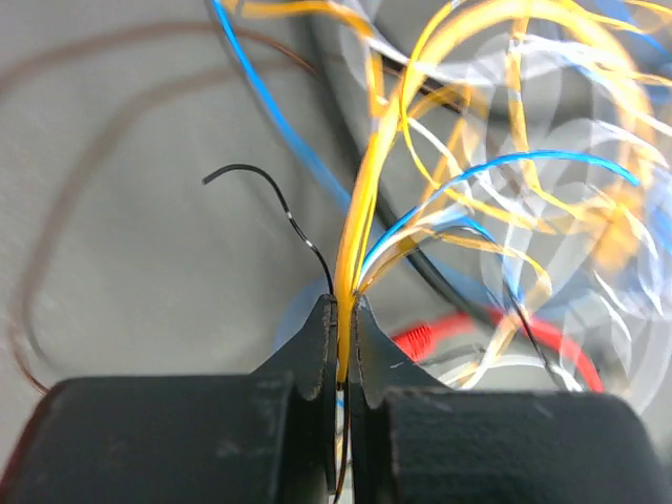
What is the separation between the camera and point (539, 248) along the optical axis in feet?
0.65

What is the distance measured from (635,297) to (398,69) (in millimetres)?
190

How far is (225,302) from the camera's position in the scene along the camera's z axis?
0.507 ft

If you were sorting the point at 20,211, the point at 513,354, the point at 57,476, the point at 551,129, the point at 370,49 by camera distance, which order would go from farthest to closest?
the point at 513,354 > the point at 551,129 > the point at 370,49 > the point at 20,211 > the point at 57,476

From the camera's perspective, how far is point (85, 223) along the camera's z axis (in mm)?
129

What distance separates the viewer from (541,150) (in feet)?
0.60

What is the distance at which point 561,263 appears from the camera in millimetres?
203

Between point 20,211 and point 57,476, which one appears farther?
point 20,211

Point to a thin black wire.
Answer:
[275,189]

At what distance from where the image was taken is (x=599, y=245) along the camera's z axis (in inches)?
8.19

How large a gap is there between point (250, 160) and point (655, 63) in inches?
7.91

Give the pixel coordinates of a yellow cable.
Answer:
[362, 210]

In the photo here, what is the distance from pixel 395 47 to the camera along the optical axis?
150 mm

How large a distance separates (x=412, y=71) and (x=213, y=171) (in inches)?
3.10

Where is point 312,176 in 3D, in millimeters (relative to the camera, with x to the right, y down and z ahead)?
(-11, -28, 152)

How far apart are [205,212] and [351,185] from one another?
55mm

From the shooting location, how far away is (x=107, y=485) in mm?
29

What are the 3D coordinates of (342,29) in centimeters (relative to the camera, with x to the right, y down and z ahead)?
(0.0, -7.7, 14.1)

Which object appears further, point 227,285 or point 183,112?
point 227,285
